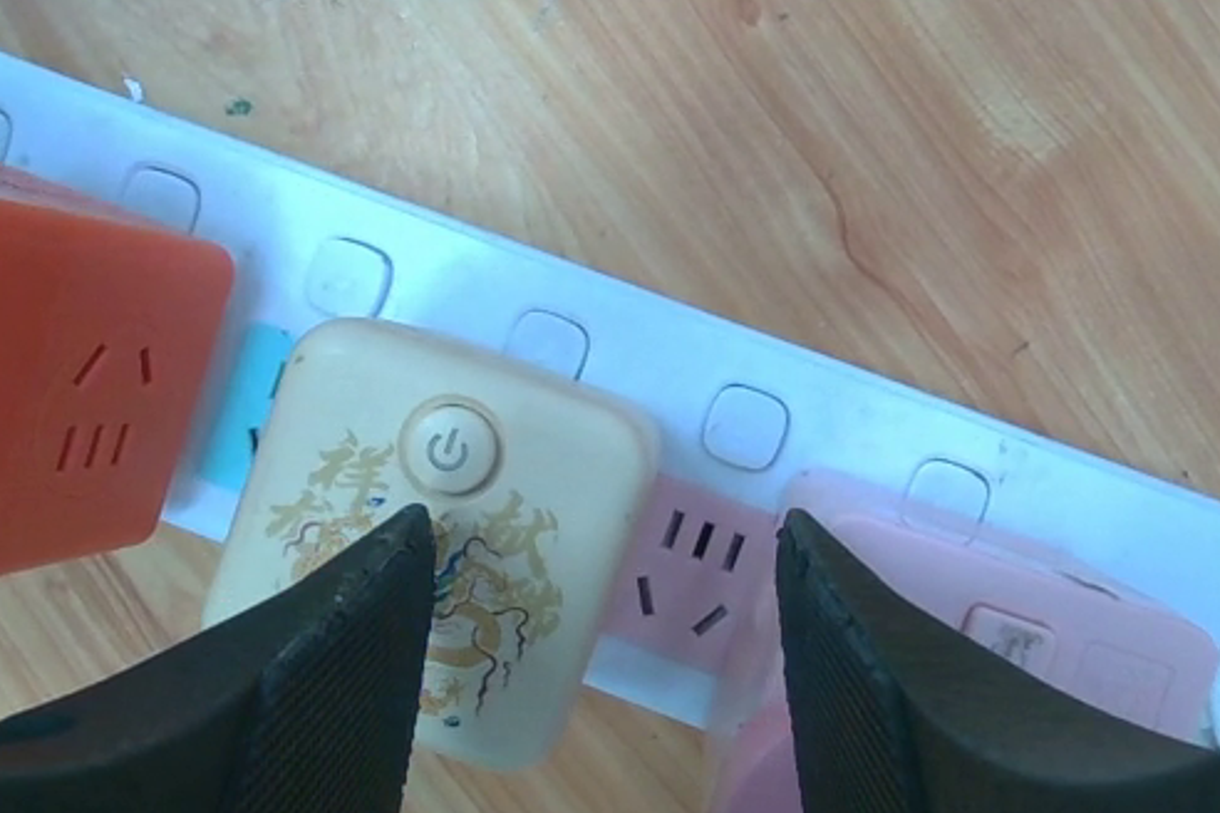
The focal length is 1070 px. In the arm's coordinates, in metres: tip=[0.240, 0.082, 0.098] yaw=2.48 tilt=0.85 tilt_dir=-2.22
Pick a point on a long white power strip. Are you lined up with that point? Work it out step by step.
Long white power strip: pixel (762, 410)
Spot straight below the gripper: (605, 531)
Error right in the image ≈ 0.027 m
Error up in the image ≈ 0.016 m
Image right, in the arm's axes = (cos(yaw), sin(yaw)) = (cos(2.48), sin(2.48)) = (-0.789, 0.614)
Image up, in the arm's axes = (-sin(yaw), cos(yaw)) = (-0.614, -0.789)
Move = error right × image right + error up × image up = 0.027 × (-0.789, 0.614) + 0.016 × (-0.614, -0.789) = (-0.031, 0.004) m
Goal = tip + move = (0.240, 0.082) + (-0.031, 0.004) = (0.209, 0.086) m
Distance to move = √((-0.031)² + 0.004²) = 0.031 m
Lined up (within 0.02 m)? 0.031 ≥ 0.02, so no
